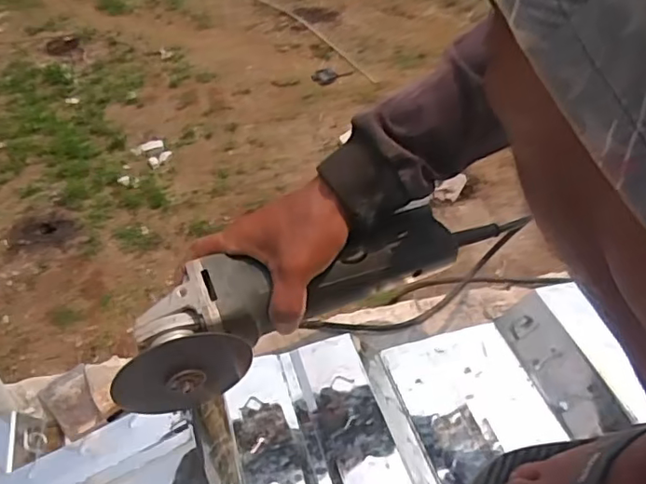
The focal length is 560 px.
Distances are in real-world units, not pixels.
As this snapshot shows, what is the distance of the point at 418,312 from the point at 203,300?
318 millimetres

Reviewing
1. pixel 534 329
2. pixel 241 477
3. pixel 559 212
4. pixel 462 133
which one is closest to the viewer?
pixel 559 212

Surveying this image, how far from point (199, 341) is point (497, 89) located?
234 millimetres

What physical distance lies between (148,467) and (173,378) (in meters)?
0.090

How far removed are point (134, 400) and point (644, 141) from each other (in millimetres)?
346

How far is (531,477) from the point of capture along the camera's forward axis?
0.490m

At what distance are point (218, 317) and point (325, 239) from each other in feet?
0.313

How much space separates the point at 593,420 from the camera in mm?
539

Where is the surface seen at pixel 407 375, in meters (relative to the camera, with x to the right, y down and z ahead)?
(0.085, 0.140, 0.595)

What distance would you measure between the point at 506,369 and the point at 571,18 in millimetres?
483

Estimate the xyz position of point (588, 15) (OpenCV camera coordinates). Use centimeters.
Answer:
(8.6, -7.4, 20.3)

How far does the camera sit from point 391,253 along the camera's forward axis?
0.443 m

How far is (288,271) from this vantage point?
0.404 metres

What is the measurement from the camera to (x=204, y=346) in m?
0.374

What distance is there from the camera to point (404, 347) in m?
0.619

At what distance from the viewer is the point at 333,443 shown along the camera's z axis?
49.7 centimetres

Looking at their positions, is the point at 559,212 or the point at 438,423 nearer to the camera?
the point at 559,212

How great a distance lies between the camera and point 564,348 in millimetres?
574

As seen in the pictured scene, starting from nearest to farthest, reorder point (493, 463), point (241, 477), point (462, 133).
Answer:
point (462, 133) → point (241, 477) → point (493, 463)

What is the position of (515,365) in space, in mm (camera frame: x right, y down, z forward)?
(198, 131, 616)

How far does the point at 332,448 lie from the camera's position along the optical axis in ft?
1.621

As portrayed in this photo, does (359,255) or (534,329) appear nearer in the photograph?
(359,255)

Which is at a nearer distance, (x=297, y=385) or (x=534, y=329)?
(x=297, y=385)
